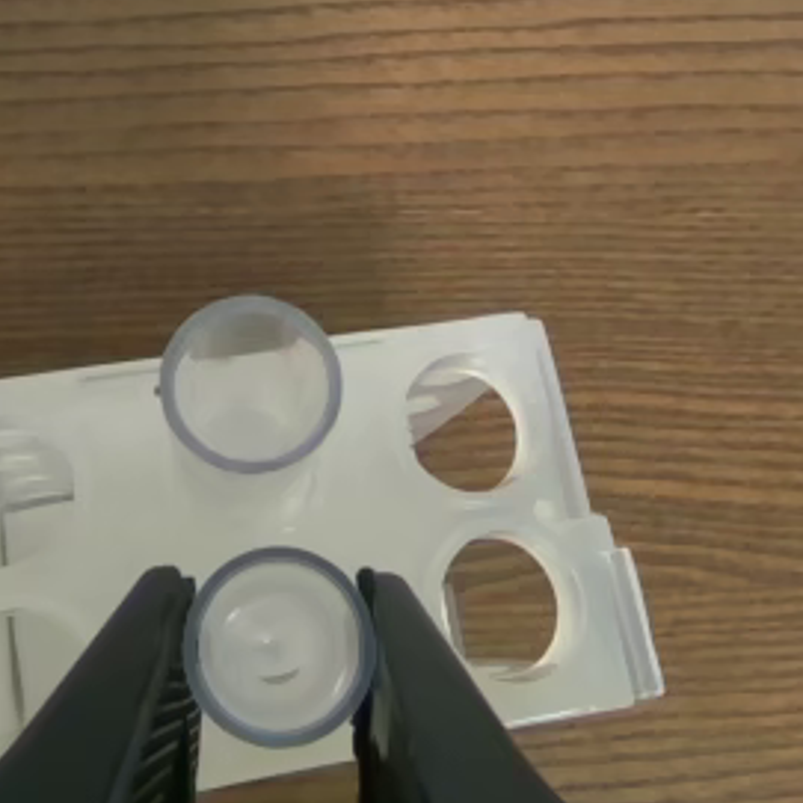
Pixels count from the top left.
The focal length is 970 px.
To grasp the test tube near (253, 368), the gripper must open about 2 cm.
